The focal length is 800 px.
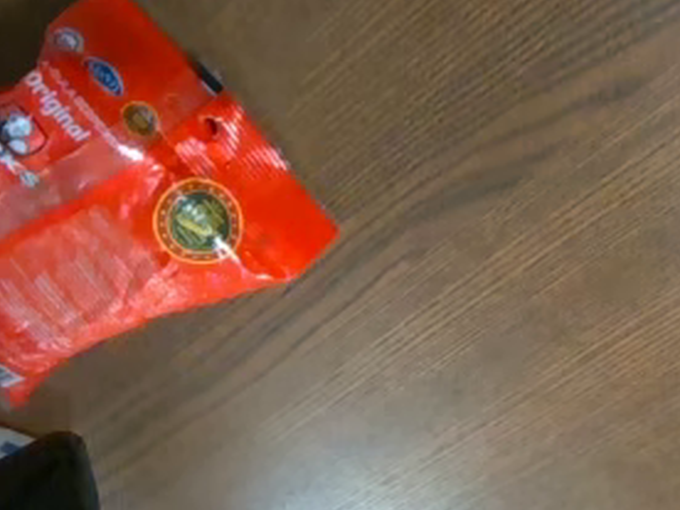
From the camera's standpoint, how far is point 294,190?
11.24 inches

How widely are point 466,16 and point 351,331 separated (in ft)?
0.43

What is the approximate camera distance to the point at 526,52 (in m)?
0.25

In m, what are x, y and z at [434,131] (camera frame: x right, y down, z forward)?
(0.033, -0.042, 0.268)

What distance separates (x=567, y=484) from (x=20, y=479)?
0.910 ft

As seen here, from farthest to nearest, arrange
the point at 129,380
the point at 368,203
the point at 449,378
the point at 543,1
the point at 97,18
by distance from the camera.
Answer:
the point at 129,380 → the point at 449,378 → the point at 368,203 → the point at 97,18 → the point at 543,1

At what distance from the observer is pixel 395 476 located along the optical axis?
34.5 centimetres

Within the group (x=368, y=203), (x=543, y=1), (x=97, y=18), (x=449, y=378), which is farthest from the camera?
(x=449, y=378)

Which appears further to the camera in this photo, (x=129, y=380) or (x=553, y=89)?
(x=129, y=380)

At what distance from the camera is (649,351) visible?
0.944 ft

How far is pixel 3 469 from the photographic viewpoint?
0.292ft

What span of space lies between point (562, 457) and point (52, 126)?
0.22 metres

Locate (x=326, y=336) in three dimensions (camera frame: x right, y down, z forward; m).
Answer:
(-0.004, 0.031, 0.319)

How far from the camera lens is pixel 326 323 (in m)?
0.32

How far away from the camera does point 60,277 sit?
28.9 cm

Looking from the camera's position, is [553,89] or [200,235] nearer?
[553,89]

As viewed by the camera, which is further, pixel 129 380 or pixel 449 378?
pixel 129 380

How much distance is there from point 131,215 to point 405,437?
14.2 cm

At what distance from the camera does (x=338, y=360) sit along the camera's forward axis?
323mm

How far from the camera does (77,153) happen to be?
261 millimetres

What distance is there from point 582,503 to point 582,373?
0.07 meters

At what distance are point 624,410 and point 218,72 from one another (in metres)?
0.20

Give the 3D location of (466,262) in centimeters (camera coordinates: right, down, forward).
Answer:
(4.7, 0.3, 28.9)
